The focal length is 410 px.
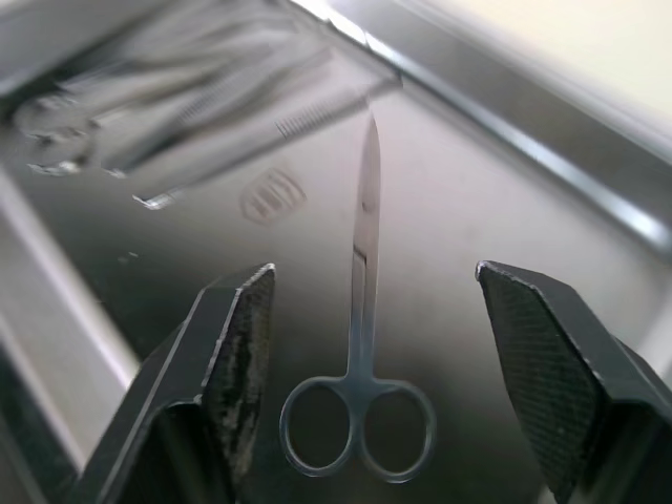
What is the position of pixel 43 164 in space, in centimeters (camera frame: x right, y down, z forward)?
(-11.5, -3.3, 15.9)

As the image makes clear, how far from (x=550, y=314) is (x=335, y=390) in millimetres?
64

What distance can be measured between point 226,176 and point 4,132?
9.8 cm

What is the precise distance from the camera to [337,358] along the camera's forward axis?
0.117m

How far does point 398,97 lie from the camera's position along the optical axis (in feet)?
0.578

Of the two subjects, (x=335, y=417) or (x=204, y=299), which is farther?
(x=335, y=417)

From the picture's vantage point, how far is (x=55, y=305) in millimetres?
130

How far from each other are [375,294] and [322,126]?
78 mm

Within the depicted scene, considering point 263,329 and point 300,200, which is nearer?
point 263,329

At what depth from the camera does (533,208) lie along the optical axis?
0.148m

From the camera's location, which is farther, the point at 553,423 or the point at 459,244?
the point at 459,244

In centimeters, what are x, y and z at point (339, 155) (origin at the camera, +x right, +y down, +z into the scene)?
(0.1, -3.6, 16.1)

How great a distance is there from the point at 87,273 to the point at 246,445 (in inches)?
3.86

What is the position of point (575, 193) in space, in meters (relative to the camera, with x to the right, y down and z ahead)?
(0.089, -0.020, 0.150)

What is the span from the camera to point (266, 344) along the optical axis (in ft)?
0.268

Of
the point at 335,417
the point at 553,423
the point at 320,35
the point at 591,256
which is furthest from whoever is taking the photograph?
the point at 320,35

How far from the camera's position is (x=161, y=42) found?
0.194m

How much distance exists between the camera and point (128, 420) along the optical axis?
57 mm

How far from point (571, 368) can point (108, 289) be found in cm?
13.1

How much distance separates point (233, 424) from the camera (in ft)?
0.212

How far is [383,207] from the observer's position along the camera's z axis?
148 mm

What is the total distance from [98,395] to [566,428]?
0.116 meters

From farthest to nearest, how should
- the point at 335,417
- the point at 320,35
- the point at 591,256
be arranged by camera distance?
the point at 320,35, the point at 591,256, the point at 335,417
